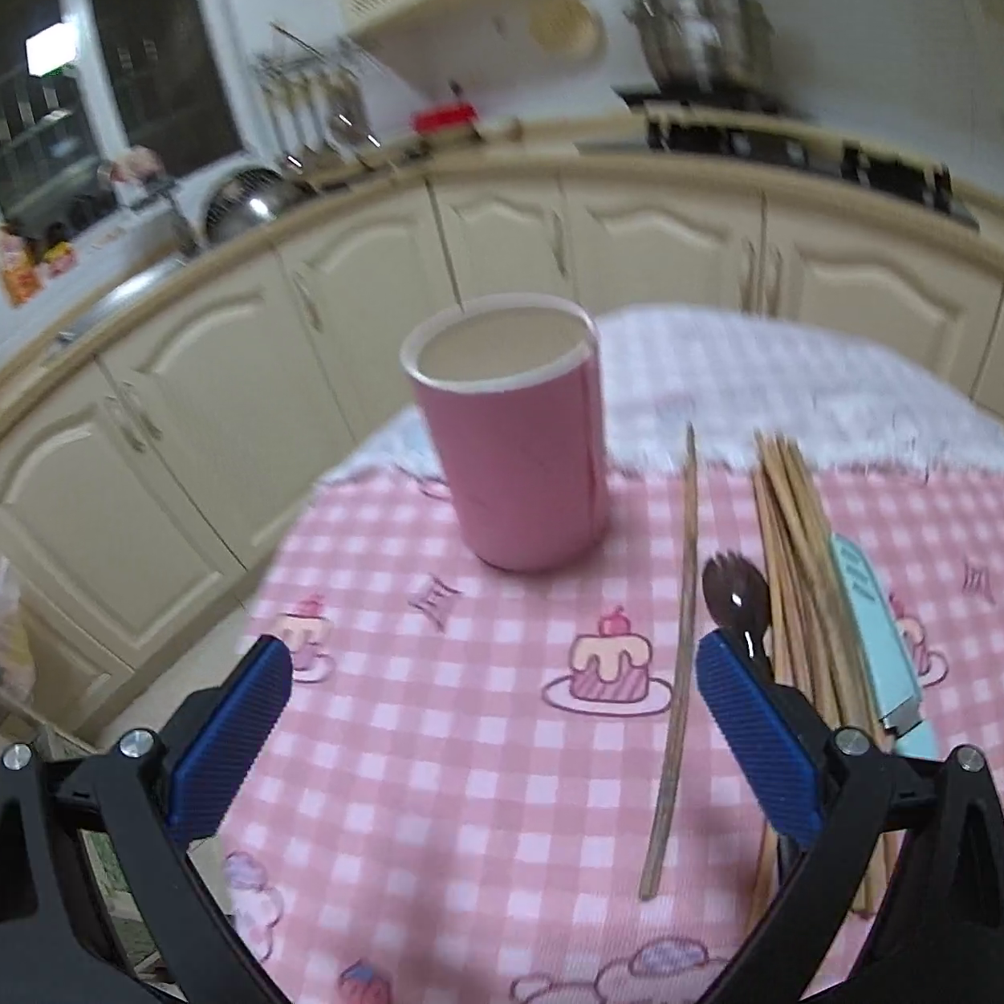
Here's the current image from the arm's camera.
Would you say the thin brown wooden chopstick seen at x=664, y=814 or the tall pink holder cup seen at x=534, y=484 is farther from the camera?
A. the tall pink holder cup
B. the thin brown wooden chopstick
A
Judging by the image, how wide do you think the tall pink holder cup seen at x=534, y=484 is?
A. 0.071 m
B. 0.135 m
A
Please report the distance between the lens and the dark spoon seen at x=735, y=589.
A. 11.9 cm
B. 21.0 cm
B
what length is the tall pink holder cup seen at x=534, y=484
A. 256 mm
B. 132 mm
B
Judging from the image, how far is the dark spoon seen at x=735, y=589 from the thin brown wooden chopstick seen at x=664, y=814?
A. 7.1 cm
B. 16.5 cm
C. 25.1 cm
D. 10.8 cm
D
